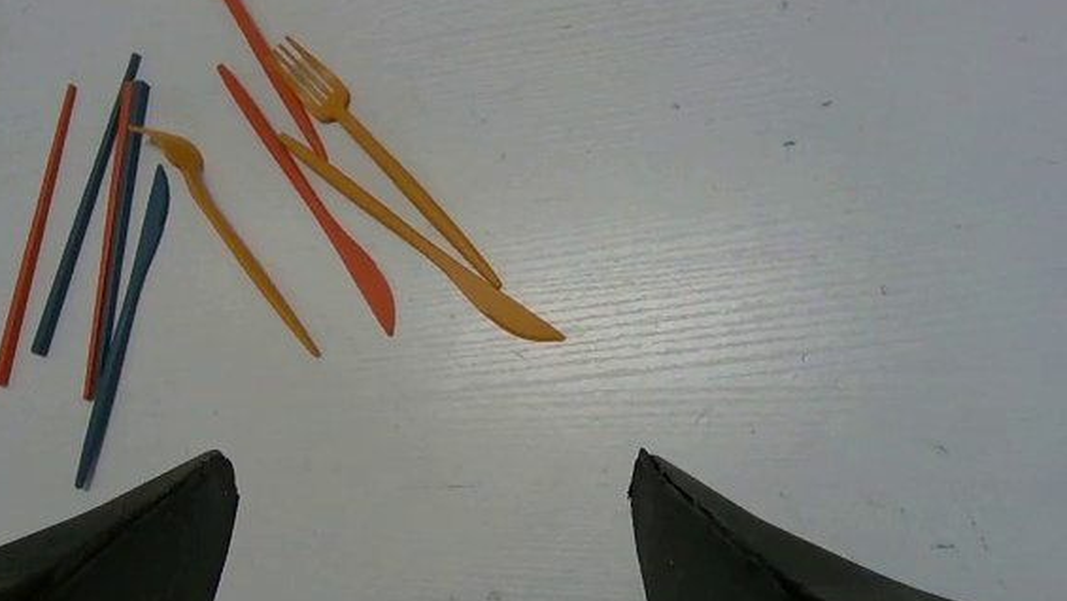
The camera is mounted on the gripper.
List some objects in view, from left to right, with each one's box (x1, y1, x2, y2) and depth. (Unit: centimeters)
- blue stick: [30, 53, 142, 355]; 43.2 cm
- blue knife: [76, 164, 170, 489]; 41.8 cm
- blue stick: [98, 81, 149, 374]; 42.8 cm
- orange spoon: [130, 127, 321, 357]; 41.6 cm
- orange spoon: [217, 64, 397, 336]; 37.1 cm

